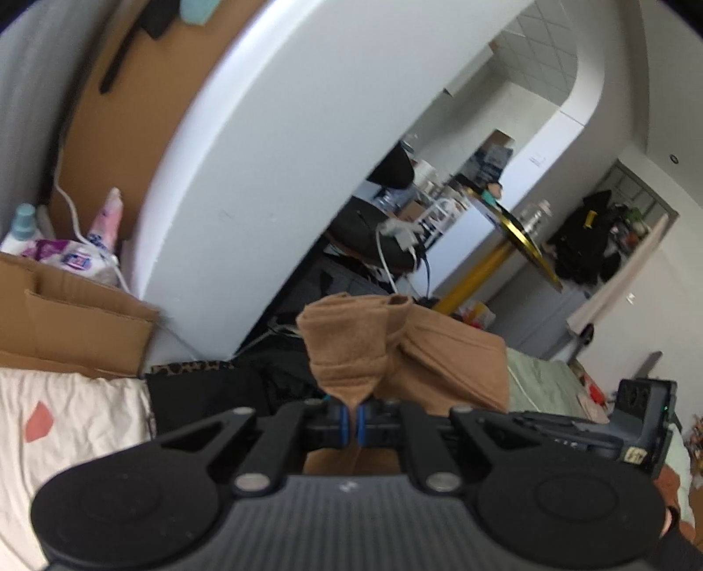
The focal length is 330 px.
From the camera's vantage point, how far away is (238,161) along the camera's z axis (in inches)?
15.00

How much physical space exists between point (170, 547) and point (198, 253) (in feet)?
1.569

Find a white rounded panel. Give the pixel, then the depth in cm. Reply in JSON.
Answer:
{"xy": [272, 145], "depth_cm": 38.5}

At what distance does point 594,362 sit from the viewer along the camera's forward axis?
6.666ft

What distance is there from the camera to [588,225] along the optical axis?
214.6 centimetres

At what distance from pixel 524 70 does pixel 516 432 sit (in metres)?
3.700

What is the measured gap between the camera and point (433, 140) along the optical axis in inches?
129.21

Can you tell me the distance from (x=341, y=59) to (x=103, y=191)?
59.4 cm

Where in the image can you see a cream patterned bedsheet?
(66, 421)

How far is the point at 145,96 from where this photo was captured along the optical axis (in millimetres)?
456

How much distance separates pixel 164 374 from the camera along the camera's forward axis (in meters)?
0.521

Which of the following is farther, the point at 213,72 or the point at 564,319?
the point at 564,319

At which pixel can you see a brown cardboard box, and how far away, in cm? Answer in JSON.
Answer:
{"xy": [78, 324], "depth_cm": 39.2}

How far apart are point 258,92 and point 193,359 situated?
0.515 meters

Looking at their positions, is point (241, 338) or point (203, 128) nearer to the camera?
point (203, 128)

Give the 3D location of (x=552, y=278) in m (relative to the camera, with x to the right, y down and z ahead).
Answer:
(0.678, -0.105, 0.930)

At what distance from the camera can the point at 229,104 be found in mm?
335

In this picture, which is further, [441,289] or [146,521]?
[441,289]

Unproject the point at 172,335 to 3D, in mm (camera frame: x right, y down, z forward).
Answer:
(-330, 47, 548)

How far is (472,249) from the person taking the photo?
2.046 meters
